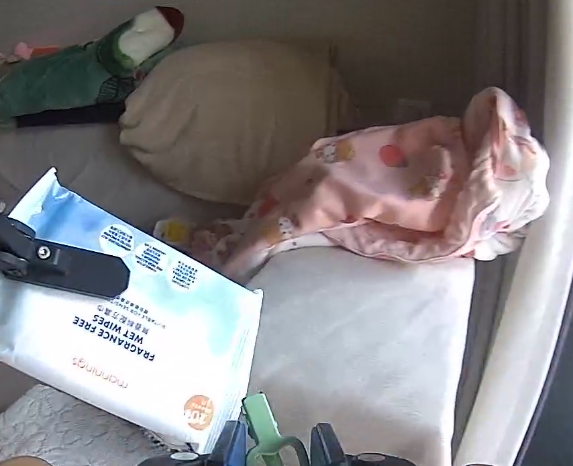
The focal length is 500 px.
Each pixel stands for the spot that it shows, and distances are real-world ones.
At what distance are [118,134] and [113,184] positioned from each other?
0.397ft

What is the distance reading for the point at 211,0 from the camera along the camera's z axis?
1.15 m

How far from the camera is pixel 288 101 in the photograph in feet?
3.08

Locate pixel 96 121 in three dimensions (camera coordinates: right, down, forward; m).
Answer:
(-0.440, -0.273, 1.100)

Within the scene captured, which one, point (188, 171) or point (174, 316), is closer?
point (174, 316)

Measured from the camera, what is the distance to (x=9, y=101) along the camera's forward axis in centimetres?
106.5

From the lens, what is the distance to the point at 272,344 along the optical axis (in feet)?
1.40

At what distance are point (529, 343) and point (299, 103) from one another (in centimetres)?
58.8

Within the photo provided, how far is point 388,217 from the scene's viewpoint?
555mm

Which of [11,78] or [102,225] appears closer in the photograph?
[102,225]

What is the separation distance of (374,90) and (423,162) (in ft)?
1.81

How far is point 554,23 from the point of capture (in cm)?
50.3

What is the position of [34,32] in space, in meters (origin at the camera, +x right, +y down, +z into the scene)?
(-0.766, -0.657, 1.336)

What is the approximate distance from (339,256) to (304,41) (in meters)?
0.69

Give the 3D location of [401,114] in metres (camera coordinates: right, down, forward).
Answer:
(0.259, -0.275, 1.101)

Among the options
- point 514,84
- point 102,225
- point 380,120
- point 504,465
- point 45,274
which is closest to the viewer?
point 45,274

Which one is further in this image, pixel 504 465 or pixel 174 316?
pixel 504 465

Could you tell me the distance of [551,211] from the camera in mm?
556

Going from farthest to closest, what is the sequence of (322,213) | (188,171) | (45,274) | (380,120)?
(380,120), (188,171), (322,213), (45,274)

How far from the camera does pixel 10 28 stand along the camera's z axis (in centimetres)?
135.9

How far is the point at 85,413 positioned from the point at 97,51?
78.9 cm

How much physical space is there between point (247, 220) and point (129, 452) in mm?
419

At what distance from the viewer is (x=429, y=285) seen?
0.53m
